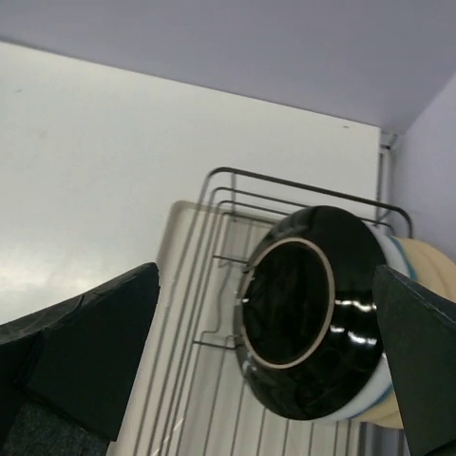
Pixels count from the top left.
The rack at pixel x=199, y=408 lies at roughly 44.5 cm from the camera.
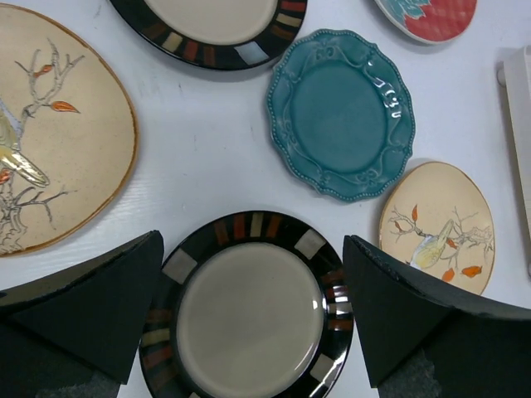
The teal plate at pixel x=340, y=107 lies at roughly 39.5 cm from the camera.
